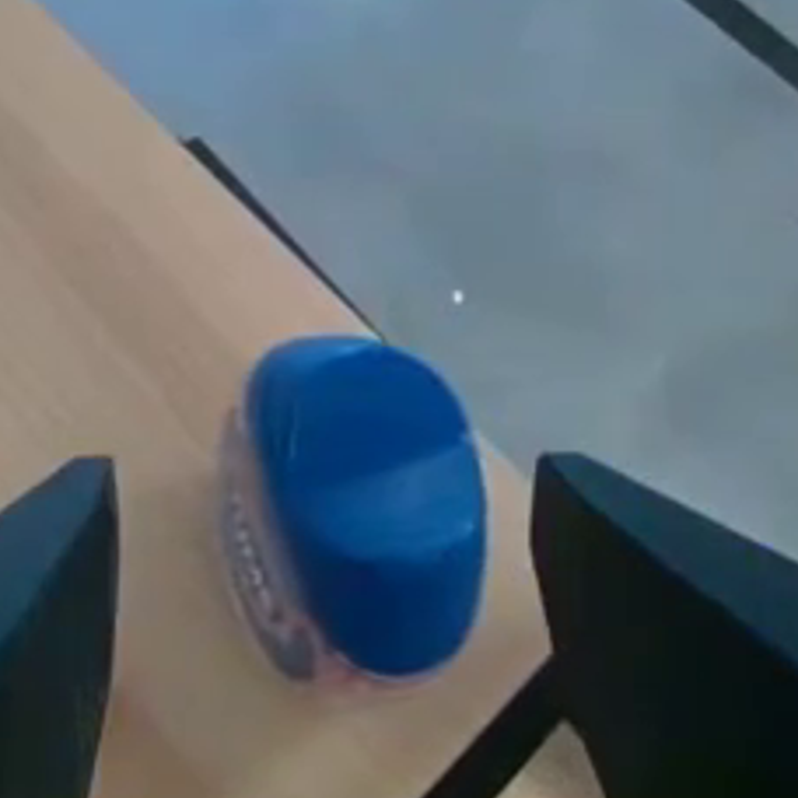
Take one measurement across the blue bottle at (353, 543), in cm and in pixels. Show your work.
Physical size ≈ 6.8 cm
Opposite edges: (353, 337), (353, 687)
Size in pixels = 687 - 337 = 350 px
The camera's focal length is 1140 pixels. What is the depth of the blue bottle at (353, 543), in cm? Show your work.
Distance = focal length · physical size / size in pixels = 1140 · 6.8 / 350 = 22.1 cm
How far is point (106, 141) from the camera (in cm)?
33.9
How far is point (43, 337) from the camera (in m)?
0.309
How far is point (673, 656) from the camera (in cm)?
7.9
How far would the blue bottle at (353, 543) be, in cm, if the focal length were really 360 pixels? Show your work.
Distance = focal length · physical size / size in pixels = 360 · 6.8 / 350 = 7.0 cm
